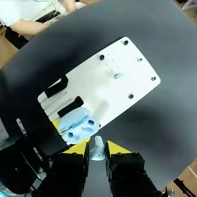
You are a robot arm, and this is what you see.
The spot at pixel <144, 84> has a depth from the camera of 279 mm.
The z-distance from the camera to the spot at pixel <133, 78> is 280 mm.
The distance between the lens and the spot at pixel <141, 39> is 295 mm.
